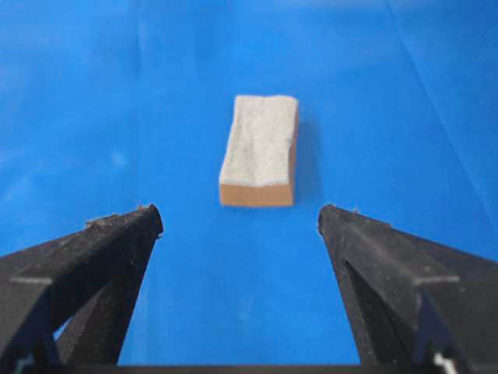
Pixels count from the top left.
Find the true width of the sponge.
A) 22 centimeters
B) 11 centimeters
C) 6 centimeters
C)
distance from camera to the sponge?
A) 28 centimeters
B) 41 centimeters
B)
